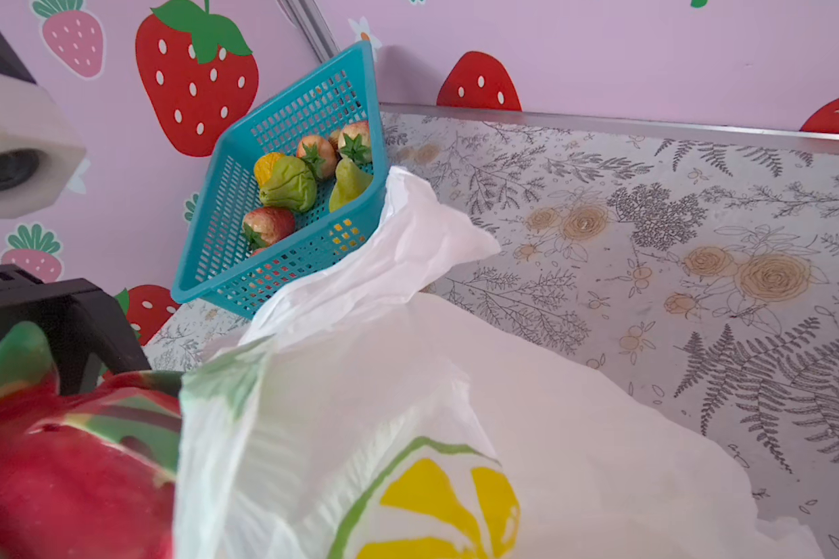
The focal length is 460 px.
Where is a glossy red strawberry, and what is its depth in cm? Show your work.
Position in the image: (199, 71)
Endpoints: (146, 92), (242, 36)
Size in the image = sqrt((242 - 146)**2 + (92 - 36)**2) = 111 px
Actual size ~ 16.1 cm
Distance from the camera = focal length * actual size / size in the image = 460 * 16.1 / 111 = 66.7 cm
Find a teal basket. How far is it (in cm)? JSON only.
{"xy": [234, 277], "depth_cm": 44.6}
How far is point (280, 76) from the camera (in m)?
0.735
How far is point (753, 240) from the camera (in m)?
0.331
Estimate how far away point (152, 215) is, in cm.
68.8
